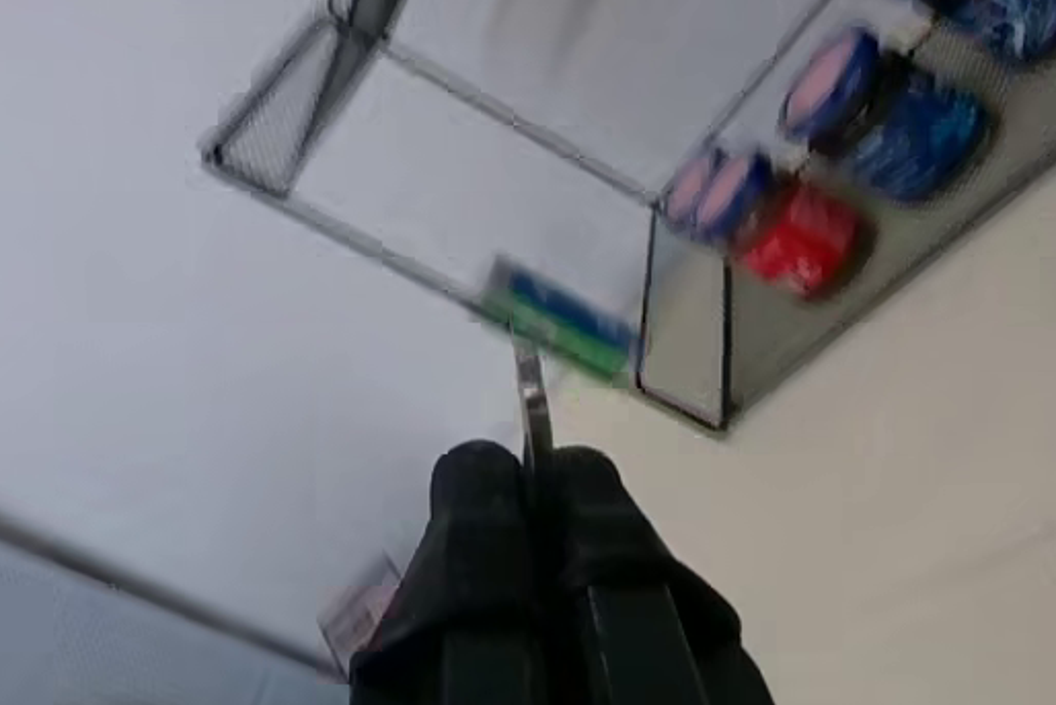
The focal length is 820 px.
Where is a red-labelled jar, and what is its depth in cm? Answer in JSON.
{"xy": [792, 235], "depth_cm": 42.0}
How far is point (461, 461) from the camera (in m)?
0.09
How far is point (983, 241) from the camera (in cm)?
35.1
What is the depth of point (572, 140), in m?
0.64
